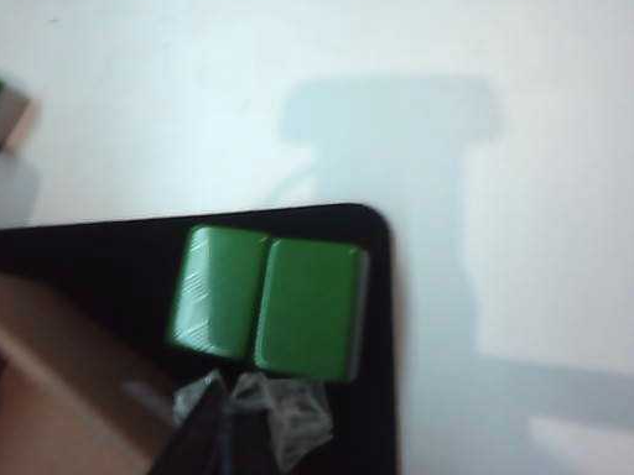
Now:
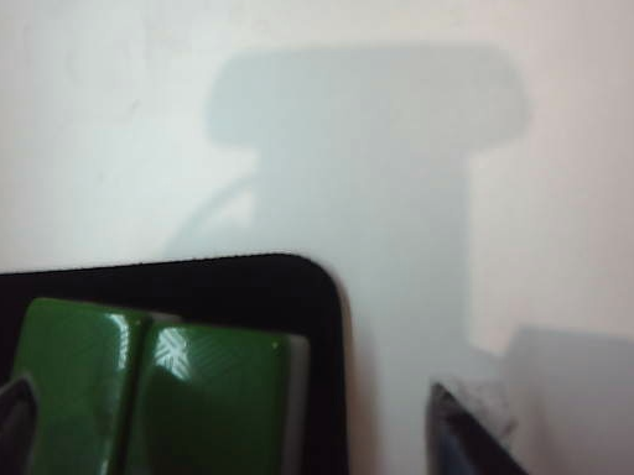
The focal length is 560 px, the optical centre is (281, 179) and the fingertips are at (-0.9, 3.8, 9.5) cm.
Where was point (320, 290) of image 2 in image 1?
[375, 225]
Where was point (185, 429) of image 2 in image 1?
[295, 301]
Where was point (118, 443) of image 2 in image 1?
[253, 310]
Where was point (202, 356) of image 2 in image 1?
[303, 259]
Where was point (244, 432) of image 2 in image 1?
[331, 302]
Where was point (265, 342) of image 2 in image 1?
[344, 250]
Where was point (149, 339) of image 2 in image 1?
[270, 249]
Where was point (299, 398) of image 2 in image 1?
[362, 290]
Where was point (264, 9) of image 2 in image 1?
[333, 42]
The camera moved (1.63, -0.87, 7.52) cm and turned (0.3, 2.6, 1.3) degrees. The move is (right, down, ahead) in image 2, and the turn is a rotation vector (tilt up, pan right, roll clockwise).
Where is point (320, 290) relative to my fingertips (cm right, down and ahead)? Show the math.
In image 1: (375, 225)
Lens distortion: small
Without the rotation = (375, 225) rotated by (-0.3, -2.6, -1.3) degrees = (350, 226)
Shift in y = 226 - 290 = -64 px
Pixels from centre = 226 - 179 = 47 px
Depth = (focal length × move down - pixels from centre × move ahead) / shift = (560 × (-0.87) - 47 × 7.52) / (-64) = (-487.2 - 353.44) / (-64) = -840.64 / (-64) = 13.1 cm
Right of the camera = (x - centre x) × depth / focal length = (320 - 281) × 13.1 / 560 = 0.9 cm
Down from the camera = (y - centre y) × depth / focal length = (290 - 179) × 13.1 / 560 = 2.6 cm
Offset = (right, down, depth) - fingertips = (0.9, 2.6, 13.1) - (-0.9, 3.8, 9.5) = (1.8, -1.2, 3.6) cm
Would closing now pinch that exact spot? no
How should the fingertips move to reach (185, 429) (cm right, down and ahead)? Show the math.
In image 1: (295, 301)
Lens distortion: small
Without the rotation = (295, 301) rotated by (-0.3, -2.6, -1.3) degrees = (272, 304)
Shift in y = 304 - 429 = -125 px
Pixels from centre = 304 - 179 = 125 px
Depth = (focal length × move down - pixels from centre × move ahead) / shift = (560 × (-0.87) - 125 × 7.52) / (-125) = (-487.2 - 940) / (-125) = -1427.2 / (-125) = 11.4 cm
Right of the camera = (x - centre x) × depth / focal length = (185 - 281) × 11.4 / 560 = -2.0 cm
Down from the camera = (y - centre y) × depth / focal length = (429 - 179) × 11.4 / 560 = 5.1 cm
Offset = (right, down, depth) - fingertips = (-2.0, 5.1, 11.4) - (-0.9, 3.8, 9.5) = (-1.1, 1.3, 1.9) cm
Would closing now pinch that exact spot? no
